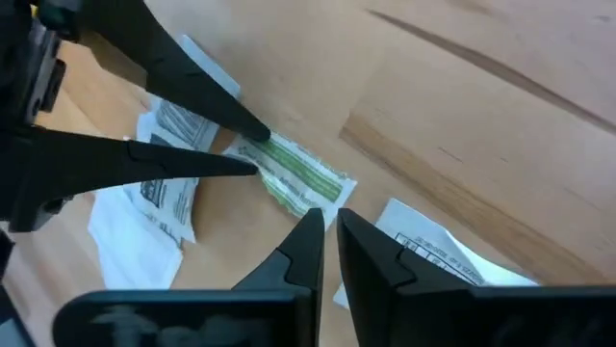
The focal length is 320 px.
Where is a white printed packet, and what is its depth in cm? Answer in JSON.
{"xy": [306, 186], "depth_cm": 12.9}
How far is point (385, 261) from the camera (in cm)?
7.0
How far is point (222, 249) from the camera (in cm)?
15.6
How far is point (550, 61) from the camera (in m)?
0.087
